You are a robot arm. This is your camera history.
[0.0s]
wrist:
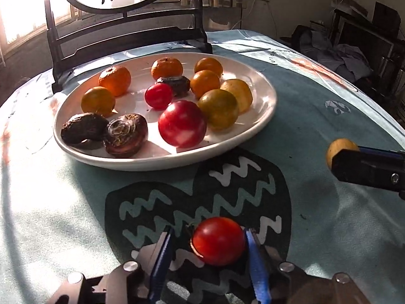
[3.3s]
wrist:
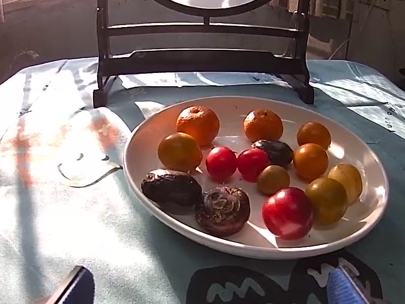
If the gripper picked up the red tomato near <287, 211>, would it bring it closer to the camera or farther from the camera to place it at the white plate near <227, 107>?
Farther
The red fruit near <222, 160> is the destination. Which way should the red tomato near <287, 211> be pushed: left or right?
Left
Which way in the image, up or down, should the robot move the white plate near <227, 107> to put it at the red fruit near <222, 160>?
Down
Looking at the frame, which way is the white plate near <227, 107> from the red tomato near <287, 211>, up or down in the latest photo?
Up
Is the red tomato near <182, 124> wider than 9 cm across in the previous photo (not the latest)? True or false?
False
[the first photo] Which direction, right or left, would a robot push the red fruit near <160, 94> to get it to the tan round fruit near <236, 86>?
Right
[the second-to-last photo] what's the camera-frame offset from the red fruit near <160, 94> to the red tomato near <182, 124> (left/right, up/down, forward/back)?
Right: 3.3 cm, down: 5.1 cm, back: 5.0 cm
